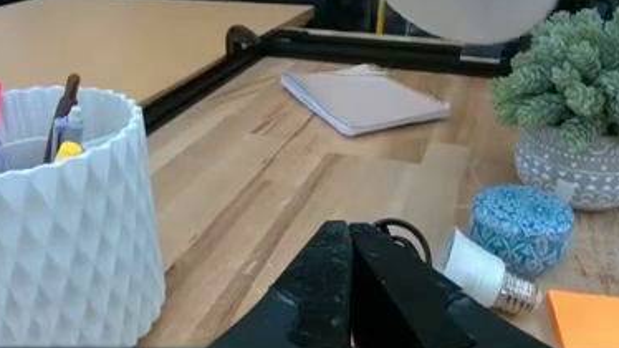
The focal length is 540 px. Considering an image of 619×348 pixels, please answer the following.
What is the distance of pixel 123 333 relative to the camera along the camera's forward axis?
27.9 centimetres

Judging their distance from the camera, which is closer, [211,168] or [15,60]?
[211,168]

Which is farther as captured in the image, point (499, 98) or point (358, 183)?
point (358, 183)

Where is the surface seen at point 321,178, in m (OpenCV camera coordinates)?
(0.010, 0.003, 0.470)

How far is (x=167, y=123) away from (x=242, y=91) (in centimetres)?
12.2

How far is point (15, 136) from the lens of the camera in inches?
11.64

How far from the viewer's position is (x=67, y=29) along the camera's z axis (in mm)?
1007

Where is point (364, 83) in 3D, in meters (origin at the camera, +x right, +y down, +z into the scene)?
(0.068, -0.113, 0.669)

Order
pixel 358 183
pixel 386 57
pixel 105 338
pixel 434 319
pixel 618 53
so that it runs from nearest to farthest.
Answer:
1. pixel 434 319
2. pixel 105 338
3. pixel 618 53
4. pixel 358 183
5. pixel 386 57

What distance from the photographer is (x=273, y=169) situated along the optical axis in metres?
0.48

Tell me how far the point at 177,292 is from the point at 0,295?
116 millimetres

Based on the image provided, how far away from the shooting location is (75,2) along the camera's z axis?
1.27 meters

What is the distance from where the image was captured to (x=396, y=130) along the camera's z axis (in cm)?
55.8

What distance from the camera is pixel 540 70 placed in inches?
15.36

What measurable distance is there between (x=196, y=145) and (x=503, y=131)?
1.029 ft

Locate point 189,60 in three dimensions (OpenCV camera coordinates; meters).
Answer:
(-0.184, -0.174, 0.807)

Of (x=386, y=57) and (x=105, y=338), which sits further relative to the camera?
(x=386, y=57)

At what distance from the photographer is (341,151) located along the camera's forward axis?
514 mm

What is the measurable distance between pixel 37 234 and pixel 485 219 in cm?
25.9

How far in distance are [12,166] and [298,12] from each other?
95.0 cm

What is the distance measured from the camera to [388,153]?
510mm

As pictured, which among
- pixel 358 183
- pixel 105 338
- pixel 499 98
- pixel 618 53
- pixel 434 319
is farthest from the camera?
pixel 358 183

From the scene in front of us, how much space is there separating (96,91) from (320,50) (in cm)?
53.6
